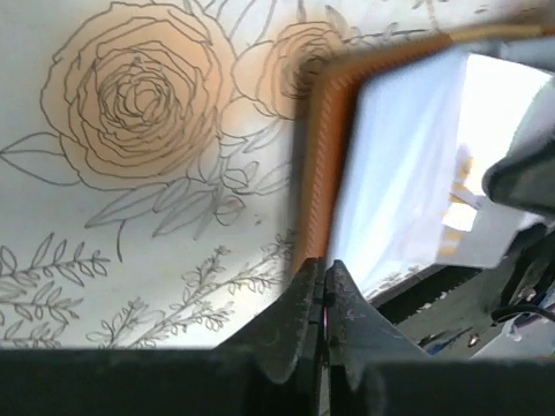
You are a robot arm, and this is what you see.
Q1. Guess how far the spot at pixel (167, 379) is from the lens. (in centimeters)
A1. That's 3.3 cm.

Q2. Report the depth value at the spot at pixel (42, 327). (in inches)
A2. Around 4.8 in.

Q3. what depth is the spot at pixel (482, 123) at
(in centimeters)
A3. The camera is 16.6 cm from the spot at pixel (482, 123).

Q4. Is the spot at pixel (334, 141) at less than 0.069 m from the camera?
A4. No.

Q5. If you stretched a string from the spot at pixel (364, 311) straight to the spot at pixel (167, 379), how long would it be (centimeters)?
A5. I get 7.0 cm.

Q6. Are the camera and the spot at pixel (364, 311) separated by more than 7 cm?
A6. Yes.

